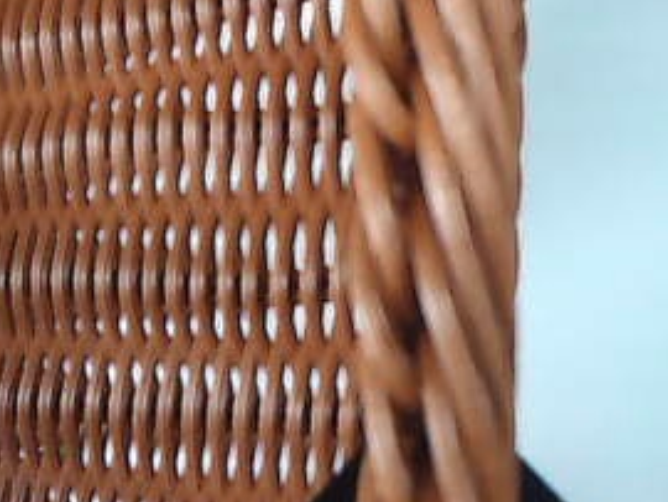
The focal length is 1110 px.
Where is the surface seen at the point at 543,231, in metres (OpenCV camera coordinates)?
(0.066, -0.006, 0.348)

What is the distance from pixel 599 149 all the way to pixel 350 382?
199mm

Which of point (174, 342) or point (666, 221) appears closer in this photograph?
point (174, 342)

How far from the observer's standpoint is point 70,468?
0.213 metres

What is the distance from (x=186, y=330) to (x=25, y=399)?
0.044 meters

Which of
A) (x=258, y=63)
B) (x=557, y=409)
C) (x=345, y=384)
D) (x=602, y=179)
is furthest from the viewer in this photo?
(x=602, y=179)

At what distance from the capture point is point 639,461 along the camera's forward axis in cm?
30.4

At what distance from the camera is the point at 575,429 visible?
0.316 meters

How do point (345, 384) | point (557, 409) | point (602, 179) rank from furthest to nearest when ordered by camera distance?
point (602, 179) > point (557, 409) > point (345, 384)

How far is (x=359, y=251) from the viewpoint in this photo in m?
0.102

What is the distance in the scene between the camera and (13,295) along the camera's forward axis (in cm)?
23.2

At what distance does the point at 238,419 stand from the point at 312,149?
47mm

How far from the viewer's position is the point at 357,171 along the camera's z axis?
104 millimetres

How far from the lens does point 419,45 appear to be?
0.331 ft

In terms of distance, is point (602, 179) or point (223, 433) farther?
point (602, 179)

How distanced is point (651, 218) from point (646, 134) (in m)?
0.030

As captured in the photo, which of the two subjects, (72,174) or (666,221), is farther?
(666,221)

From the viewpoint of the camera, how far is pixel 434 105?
0.100m

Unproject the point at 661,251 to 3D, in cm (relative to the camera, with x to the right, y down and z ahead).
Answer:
(9.8, 0.0, 32.7)

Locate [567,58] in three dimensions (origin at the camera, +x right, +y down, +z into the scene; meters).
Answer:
(0.079, -0.066, 0.372)

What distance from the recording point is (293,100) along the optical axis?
0.639 ft

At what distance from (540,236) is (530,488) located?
242 millimetres

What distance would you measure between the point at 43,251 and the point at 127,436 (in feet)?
0.149
